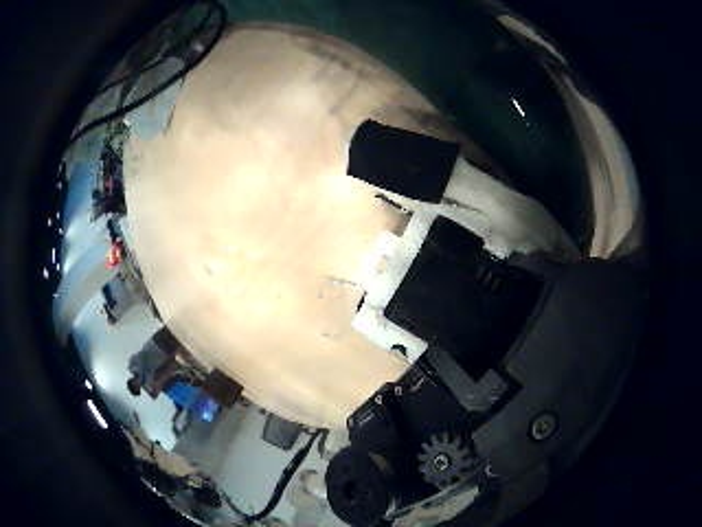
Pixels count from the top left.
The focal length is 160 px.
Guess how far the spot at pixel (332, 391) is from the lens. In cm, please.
14.9 centimeters
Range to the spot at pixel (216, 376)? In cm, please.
33.4 centimeters
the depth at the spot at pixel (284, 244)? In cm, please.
7.3 centimeters
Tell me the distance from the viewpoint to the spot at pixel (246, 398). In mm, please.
502 millimeters
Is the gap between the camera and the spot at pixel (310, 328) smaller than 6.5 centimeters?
No
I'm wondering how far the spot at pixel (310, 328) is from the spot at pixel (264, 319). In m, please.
0.038 meters
